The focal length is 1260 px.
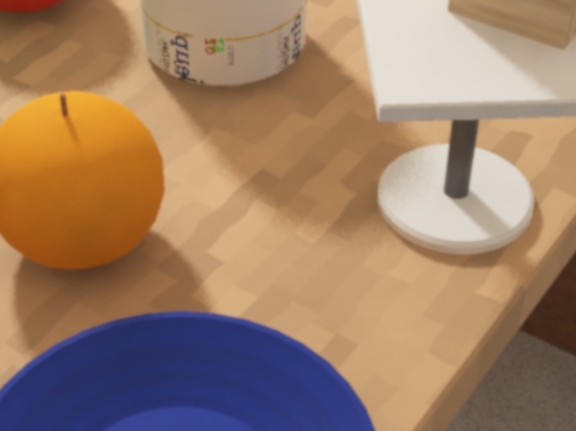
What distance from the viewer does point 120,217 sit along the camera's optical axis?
1.666ft

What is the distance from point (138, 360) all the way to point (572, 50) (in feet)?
0.661

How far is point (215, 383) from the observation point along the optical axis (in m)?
0.487

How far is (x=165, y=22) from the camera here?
0.619 m

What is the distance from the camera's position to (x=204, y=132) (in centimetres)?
61.5

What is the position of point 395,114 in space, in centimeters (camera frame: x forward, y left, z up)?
(44.1, -3.8, 3.5)

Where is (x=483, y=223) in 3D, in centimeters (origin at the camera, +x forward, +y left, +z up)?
(55.7, -8.6, -0.3)

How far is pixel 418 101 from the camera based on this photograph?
1.445 feet

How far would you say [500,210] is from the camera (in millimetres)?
564

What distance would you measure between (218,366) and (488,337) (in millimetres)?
114

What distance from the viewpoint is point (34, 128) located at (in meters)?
0.506

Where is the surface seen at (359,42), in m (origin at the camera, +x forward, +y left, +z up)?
(0.672, -0.038, 0.092)

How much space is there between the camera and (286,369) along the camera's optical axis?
481mm

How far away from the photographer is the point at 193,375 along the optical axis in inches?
19.22
